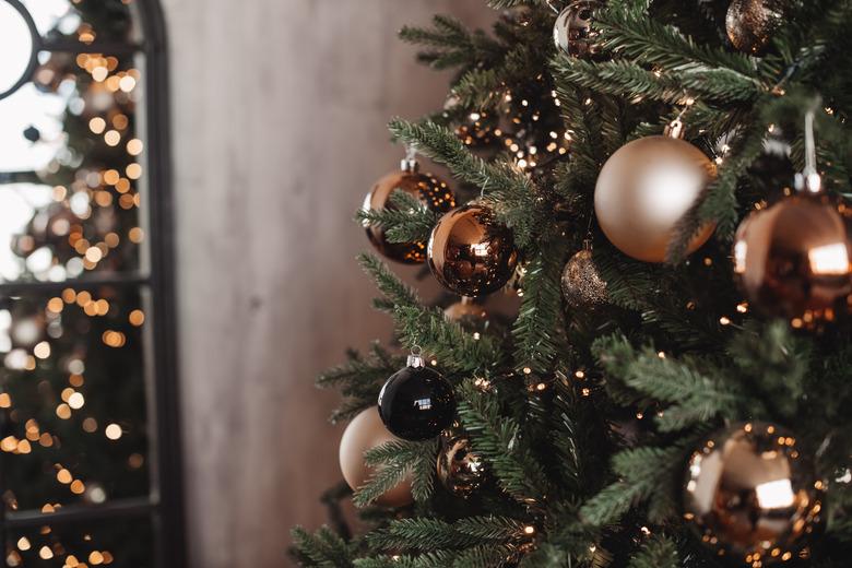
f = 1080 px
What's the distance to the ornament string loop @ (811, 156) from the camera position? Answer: Looks like 63.1 cm.
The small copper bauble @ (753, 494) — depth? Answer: The depth is 62.5 cm.
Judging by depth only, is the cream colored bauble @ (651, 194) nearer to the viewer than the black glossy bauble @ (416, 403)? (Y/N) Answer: Y
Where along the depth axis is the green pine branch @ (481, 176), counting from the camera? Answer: That's 78.1 cm.
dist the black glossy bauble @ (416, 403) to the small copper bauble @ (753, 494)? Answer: It's about 26.0 cm.
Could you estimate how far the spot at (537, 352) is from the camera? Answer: Roughly 78.5 cm.
